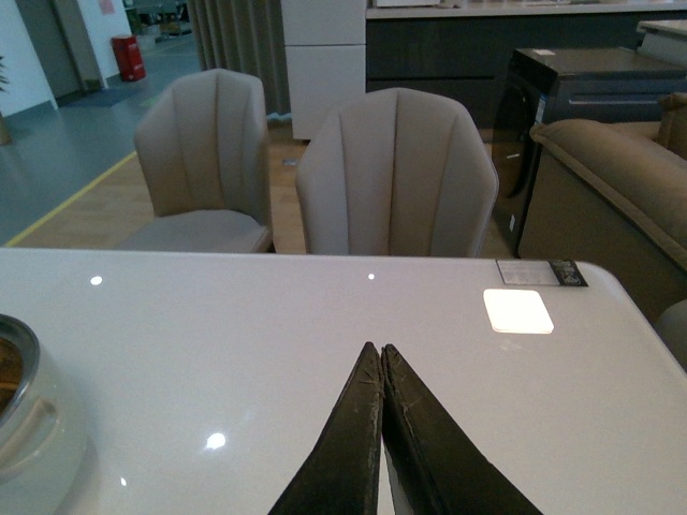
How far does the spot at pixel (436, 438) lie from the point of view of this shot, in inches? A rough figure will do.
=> 3
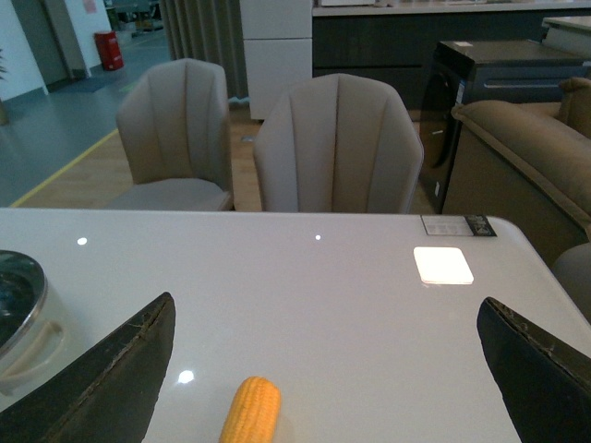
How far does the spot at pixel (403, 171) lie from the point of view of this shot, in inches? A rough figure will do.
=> 40
